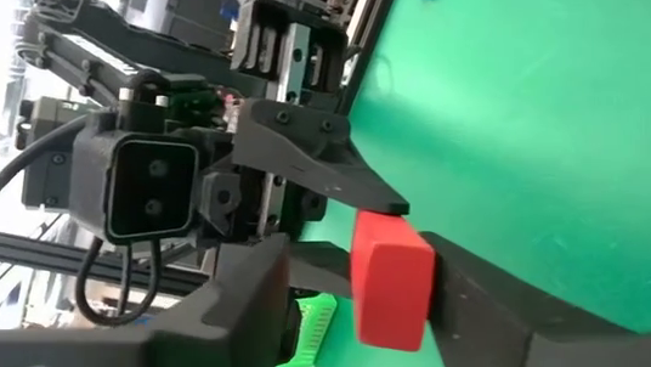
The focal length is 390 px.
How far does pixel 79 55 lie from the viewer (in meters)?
0.346

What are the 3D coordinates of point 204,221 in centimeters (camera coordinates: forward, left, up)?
(20.0, 6.3, -2.0)

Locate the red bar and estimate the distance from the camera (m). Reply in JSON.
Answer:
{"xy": [389, 278], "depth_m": 0.090}

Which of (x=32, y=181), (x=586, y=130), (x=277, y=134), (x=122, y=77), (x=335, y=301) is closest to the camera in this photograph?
(x=277, y=134)

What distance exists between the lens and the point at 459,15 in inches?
15.33

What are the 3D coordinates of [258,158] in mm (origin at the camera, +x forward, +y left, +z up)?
(170, 30, 11)

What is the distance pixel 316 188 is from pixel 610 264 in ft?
0.503

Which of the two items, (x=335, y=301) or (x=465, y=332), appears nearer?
(x=465, y=332)

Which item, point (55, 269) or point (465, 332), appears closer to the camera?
point (465, 332)

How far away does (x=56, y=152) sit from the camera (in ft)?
0.681

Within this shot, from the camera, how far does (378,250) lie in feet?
0.297

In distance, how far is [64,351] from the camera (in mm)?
34

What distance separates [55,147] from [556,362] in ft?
0.783

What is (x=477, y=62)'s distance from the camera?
341 mm

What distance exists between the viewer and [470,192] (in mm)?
303

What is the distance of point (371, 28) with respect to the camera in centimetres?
56.8

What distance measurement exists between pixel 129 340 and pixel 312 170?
0.124 meters

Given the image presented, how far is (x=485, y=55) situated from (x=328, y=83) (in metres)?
0.185
